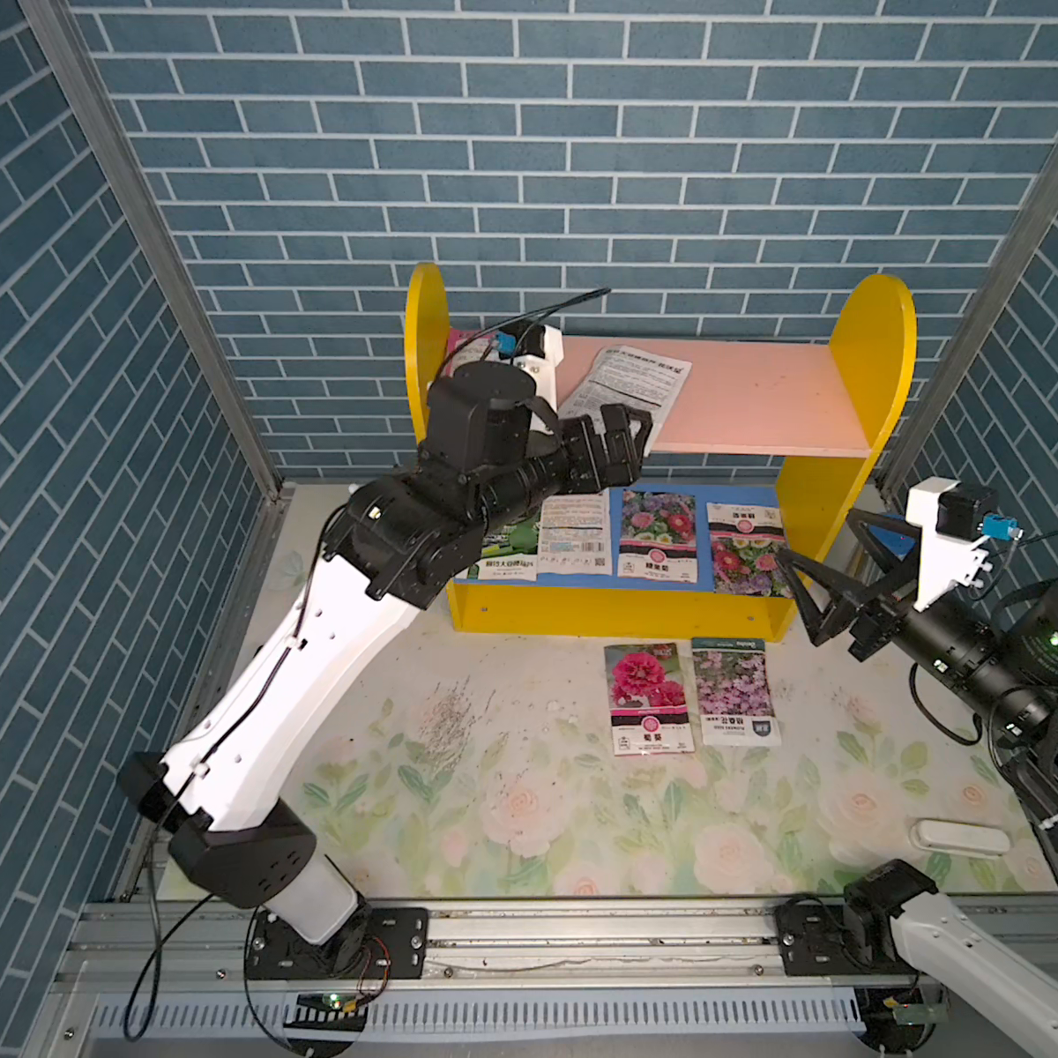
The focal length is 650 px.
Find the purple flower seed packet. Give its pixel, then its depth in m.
(732, 675), 0.964 m
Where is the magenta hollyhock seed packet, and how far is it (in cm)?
(644, 680), 97.2 cm
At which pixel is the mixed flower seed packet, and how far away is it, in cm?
(657, 531), 96.8 cm
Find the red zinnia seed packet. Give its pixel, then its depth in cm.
(748, 546), 95.3 cm
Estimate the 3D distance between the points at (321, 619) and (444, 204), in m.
0.68
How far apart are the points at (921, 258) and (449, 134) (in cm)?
68.6
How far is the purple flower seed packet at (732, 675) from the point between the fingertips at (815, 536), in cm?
45.3
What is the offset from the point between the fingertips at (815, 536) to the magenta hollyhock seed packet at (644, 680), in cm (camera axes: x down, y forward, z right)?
21.4, 41.1, -9.2
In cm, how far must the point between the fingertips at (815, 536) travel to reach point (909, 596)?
10.4
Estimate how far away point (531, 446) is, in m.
0.52
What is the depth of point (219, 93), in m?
0.78
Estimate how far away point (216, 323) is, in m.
1.01
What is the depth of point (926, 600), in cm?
47.0
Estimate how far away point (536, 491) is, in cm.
50.7
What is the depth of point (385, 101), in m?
0.79
